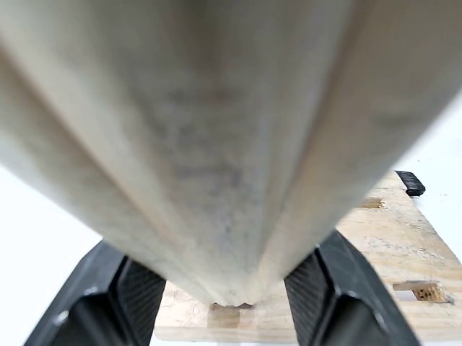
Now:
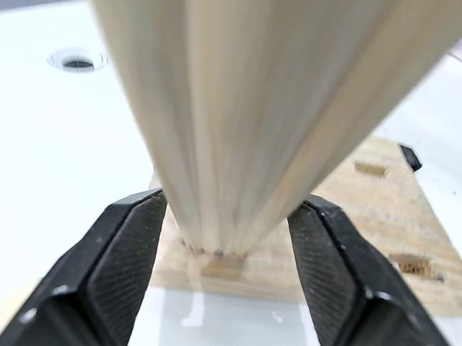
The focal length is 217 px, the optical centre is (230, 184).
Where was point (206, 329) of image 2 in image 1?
out of view
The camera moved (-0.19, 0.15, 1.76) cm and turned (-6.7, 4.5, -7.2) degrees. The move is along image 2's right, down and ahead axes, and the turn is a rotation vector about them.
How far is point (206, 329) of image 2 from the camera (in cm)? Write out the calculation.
Same point in image 1: out of view, so can't triangulate
Estimated depth ≈ 11.1 cm
